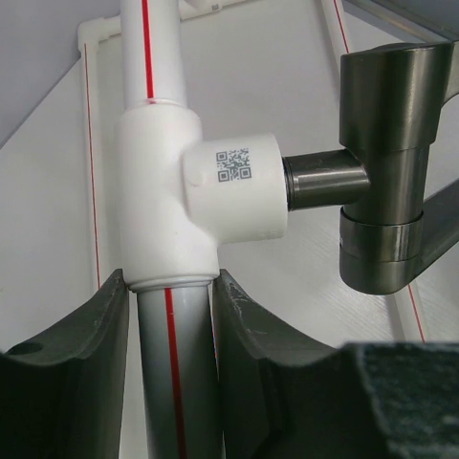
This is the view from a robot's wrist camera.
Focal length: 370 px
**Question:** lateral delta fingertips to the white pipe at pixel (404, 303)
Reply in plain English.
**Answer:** Roughly 26.4 cm right for the white pipe at pixel (404, 303).

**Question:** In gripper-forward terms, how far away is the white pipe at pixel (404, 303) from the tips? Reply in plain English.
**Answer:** Still 12.8 cm.

